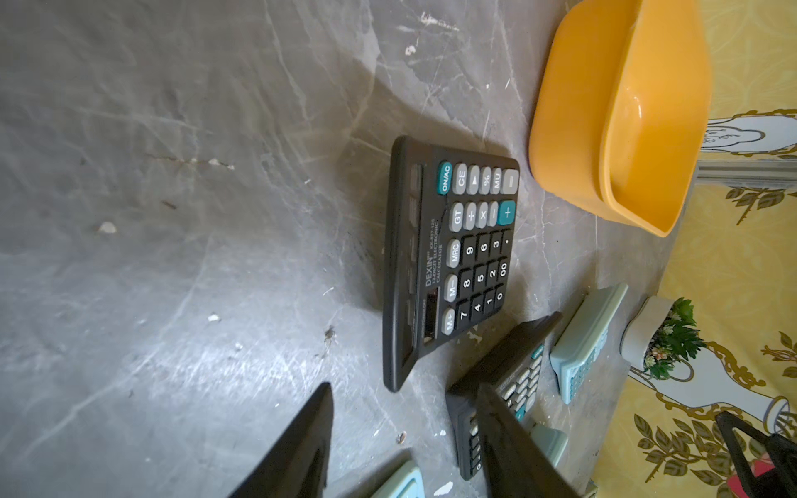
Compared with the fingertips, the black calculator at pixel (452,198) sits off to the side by 3.1 cm right.
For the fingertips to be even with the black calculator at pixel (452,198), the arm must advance 9.8 cm.
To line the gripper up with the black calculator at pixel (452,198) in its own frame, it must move 3.5 cm up.
